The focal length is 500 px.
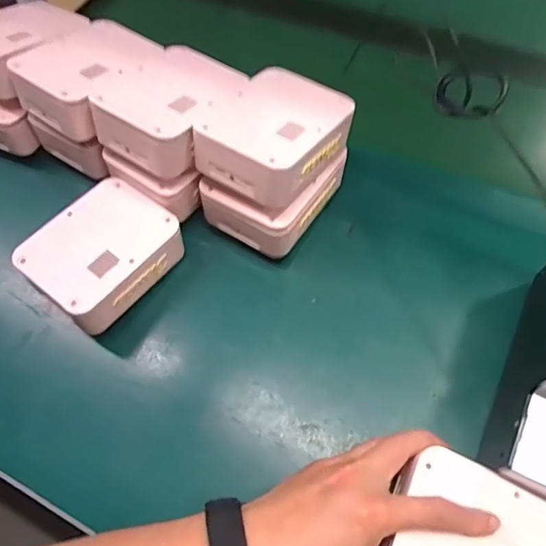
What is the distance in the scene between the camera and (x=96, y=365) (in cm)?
45.8

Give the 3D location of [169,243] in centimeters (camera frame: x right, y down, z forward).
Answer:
(-9.6, -2.8, 45.9)

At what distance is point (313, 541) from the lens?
0.30 meters

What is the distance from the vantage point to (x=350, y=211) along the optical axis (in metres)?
0.49

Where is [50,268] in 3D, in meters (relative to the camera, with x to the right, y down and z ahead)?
(-0.195, -0.004, 0.431)

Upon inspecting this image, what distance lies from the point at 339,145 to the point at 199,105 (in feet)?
0.43

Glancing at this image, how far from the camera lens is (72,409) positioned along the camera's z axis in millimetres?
462

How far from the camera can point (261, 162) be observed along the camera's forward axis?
38.0 cm

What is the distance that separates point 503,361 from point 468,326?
0.04 m

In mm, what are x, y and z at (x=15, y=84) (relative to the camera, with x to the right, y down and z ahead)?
(-248, -182, 469)

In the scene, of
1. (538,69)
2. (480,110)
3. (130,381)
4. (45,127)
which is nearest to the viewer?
(480,110)

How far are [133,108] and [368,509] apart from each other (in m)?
0.35

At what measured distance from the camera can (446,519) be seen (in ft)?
1.03

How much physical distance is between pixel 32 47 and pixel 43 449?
1.265ft

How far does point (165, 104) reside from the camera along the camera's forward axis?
1.421 feet

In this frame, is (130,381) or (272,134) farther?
(130,381)

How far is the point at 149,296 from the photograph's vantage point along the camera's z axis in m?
0.47

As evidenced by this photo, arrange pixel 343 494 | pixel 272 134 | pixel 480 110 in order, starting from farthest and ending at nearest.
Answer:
pixel 272 134 → pixel 480 110 → pixel 343 494

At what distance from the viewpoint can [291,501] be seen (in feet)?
1.07

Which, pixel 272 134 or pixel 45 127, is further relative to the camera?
pixel 45 127

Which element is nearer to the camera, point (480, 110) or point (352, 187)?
point (480, 110)

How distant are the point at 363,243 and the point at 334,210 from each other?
4.5cm

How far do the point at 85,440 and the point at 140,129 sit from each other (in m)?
0.28
